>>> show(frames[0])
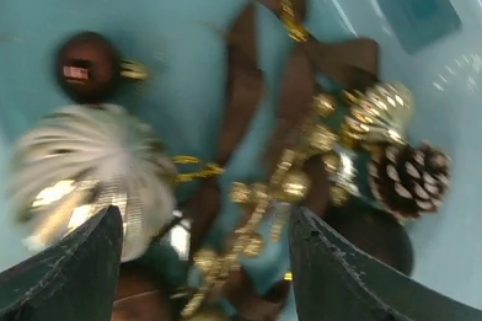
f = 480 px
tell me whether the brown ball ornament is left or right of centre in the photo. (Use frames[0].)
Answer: left
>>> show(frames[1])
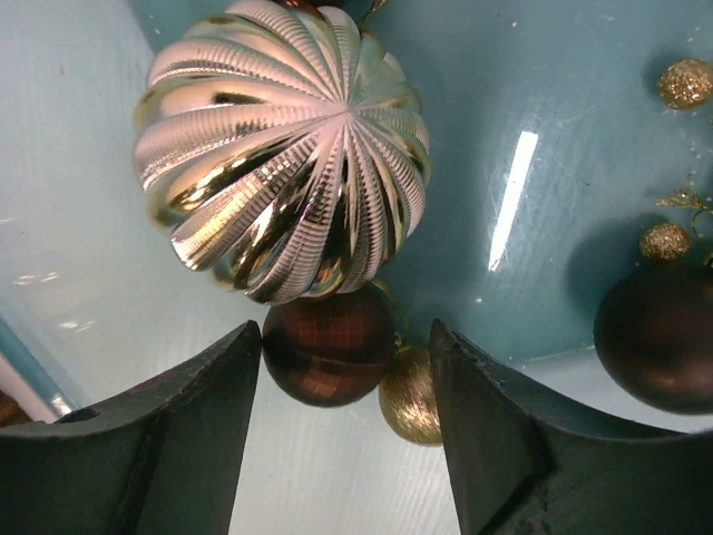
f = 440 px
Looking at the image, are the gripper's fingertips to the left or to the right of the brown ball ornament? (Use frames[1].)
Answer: left
